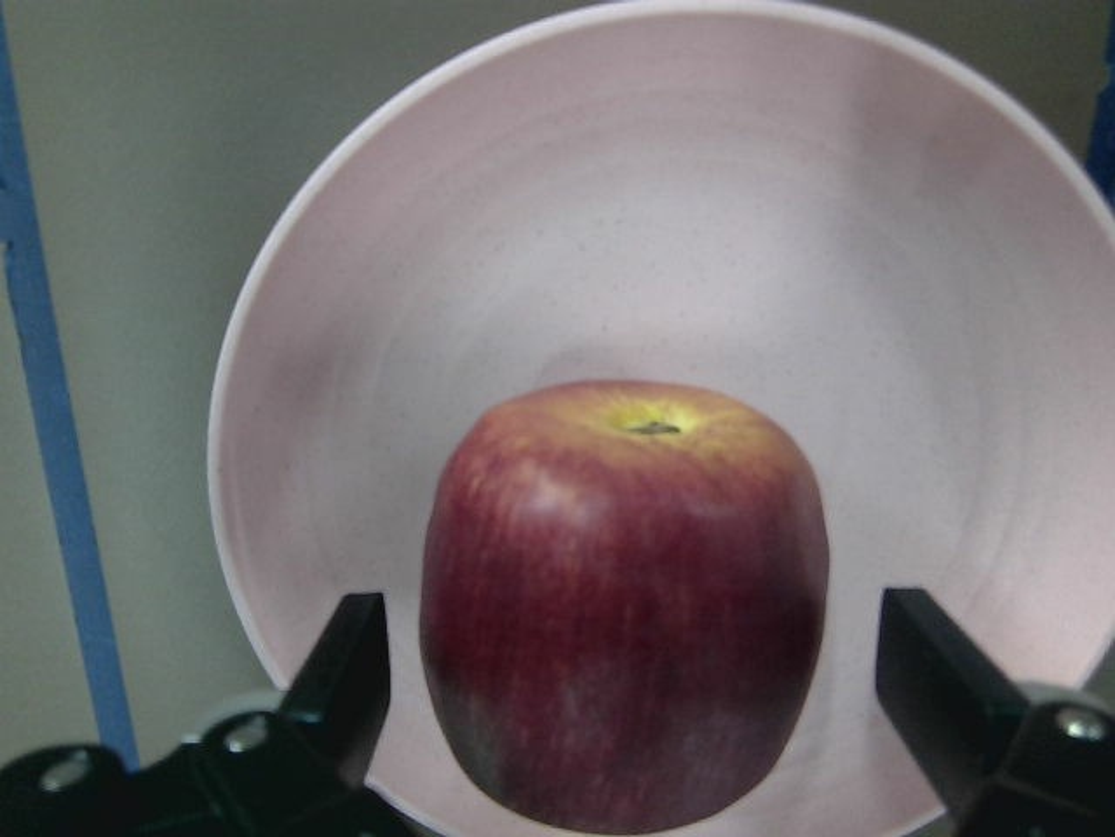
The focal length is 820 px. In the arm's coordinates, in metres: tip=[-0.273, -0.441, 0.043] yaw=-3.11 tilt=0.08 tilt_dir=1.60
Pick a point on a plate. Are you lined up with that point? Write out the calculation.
Plate: at (772, 204)
Spot straight below the gripper: (630, 613)
Offset right in the image ≈ 0.030 m
Offset up in the image ≈ 0.075 m
Image right, in the arm's axes = (cos(yaw), sin(yaw)) = (cos(-3.11), sin(-3.11)) = (-1.000, -0.032)
Image up, in the arm's axes = (-sin(yaw), cos(yaw)) = (0.032, -1.000)
Move = offset right × image right + offset up × image up = 0.030 × (-1.000, -0.032) + 0.075 × (0.032, -1.000) = (-0.028, -0.076) m
Target = tip + move = (-0.273, -0.441) + (-0.028, -0.076) = (-0.301, -0.517) m
Length of the move = √((-0.028)² + (-0.076)²) = 0.081 m
Lined up (within 0.02 m)? 0.081 ≥ 0.02, so no
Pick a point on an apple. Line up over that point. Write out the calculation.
Apple: at (624, 562)
Spot straight below the gripper: (630, 613)
Offset right in the image ≈ -0.002 m
Offset up in the image ≈ 0.026 m
Image right, in the arm's axes = (cos(yaw), sin(yaw)) = (cos(-3.11), sin(-3.11)) = (-1.000, -0.032)
Image up, in the arm's axes = (-sin(yaw), cos(yaw)) = (0.032, -1.000)
Move = offset right × image right + offset up × image up = -0.002 × (-1.000, -0.032) + 0.026 × (0.032, -1.000) = (0.003, -0.026) m
Target = tip + move = (-0.273, -0.441) + (0.003, -0.026) = (-0.270, -0.467) m
Length of the move = √(0.003² + (-0.026)²) = 0.026 m
Lined up already (within 0.02 m)? 0.026 ≥ 0.02, so no
